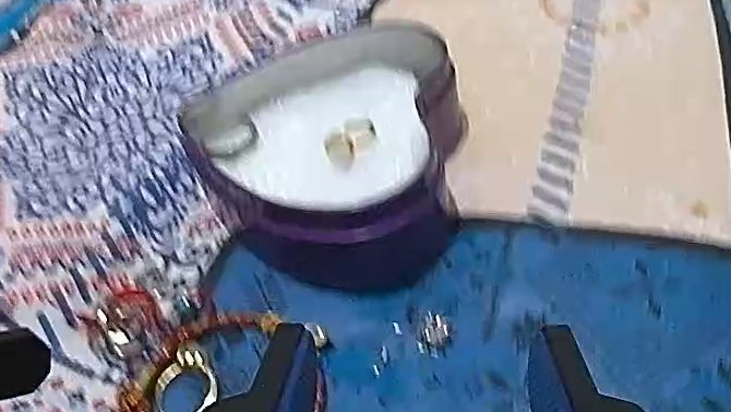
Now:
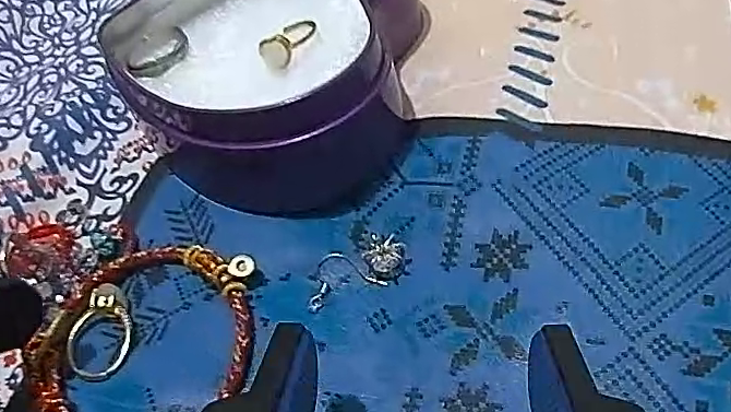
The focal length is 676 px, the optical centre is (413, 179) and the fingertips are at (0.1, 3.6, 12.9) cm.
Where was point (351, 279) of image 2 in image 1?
[407, 349]
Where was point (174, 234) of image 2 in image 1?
[249, 303]
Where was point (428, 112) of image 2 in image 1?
[468, 210]
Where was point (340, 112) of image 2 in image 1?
[396, 204]
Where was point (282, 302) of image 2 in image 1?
[348, 366]
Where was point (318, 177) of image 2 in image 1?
[375, 261]
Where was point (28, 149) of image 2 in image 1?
[107, 216]
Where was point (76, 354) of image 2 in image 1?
[165, 403]
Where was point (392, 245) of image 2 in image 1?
[440, 321]
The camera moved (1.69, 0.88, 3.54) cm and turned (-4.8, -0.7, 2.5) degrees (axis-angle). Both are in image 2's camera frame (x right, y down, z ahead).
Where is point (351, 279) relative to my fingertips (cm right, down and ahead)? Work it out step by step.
Match in image 1: (407, 349)
Lens distortion: small
Corrected for the turn = (407, 349) rotated by (4.8, 0.7, -2.5) degrees = (421, 290)
Disparity in x = 421 - 351 = 70 px
Pixels from centre = 421 - 413 = 8 px
Depth = (focal length × move right - pixels from centre × move ahead) / disparity = (676 × 1.69 - 8 × 3.54) / 70 = (1142.44 - 28.32) / 70 = 1114.12 / 70 = 15.9 cm
Right of the camera = (x - centre x) × depth / focal length = (351 - 413) × 15.9 / 676 = -1.5 cm
Down from the camera = (y - centre y) × depth / focal length = (279 - 179) × 15.9 / 676 = 2.4 cm
Offset = (right, down, depth) - fingertips = (-1.5, 2.4, 15.9) - (0.1, 3.6, 12.9) = (-1.6, -1.2, 3.0) cm
Between the fingers? no
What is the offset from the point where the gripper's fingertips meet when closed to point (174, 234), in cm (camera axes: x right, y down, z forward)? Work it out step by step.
Match in image 1: (249, 303)
Lens distortion: small
Corrected for the turn = (249, 303) rotated by (4.8, 0.7, -2.5) degrees = (264, 252)
Disparity in x = 264 - 174 = 90 px
Pixels from centre = 264 - 413 = -149 px
Depth = (focal length × move right - pixels from centre × move ahead) / disparity = (676 × 1.69 - (-149) × 3.54) / 90 = (1142.44 - (-527.46)) / 90 = 1669.9 / 90 = 18.6 cm
Right of the camera ≈ -6.9 cm
Down from the camera ≈ 1.6 cm
Offset = (right, down, depth) - fingertips = (-6.9, 1.6, 18.6) - (0.1, 3.6, 12.9) = (-7.0, -2.0, 5.7) cm
Between the fingers? no
